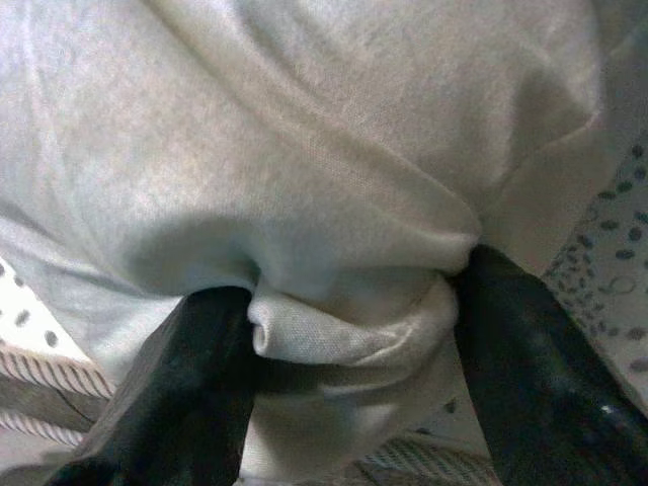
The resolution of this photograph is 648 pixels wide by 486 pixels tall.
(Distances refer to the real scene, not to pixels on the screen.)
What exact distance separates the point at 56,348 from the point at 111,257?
159 millimetres

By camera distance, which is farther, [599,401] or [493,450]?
[493,450]

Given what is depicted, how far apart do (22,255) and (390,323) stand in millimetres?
89

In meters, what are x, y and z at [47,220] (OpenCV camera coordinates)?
(-0.054, -0.004, 0.082)

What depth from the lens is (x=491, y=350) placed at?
7.4 centimetres

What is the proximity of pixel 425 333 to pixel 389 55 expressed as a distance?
0.156 ft

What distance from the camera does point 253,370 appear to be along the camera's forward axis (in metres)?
0.075

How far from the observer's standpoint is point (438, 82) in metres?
0.069

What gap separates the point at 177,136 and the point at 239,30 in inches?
0.75

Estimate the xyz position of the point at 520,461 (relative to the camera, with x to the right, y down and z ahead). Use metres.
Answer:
(0.031, 0.035, 0.066)

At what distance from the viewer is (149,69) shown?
61 mm

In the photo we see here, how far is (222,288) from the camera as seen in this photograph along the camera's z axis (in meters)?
0.072

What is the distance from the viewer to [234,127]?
0.061 metres

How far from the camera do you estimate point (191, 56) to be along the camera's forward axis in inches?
2.43

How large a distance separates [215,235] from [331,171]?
0.79 inches

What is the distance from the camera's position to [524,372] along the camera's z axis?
0.210ft

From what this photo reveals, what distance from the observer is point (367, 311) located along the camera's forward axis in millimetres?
75

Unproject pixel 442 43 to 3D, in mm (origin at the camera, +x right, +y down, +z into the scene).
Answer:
(20, -32, 68)

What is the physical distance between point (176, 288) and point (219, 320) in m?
0.011

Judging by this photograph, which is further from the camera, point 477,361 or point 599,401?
point 477,361
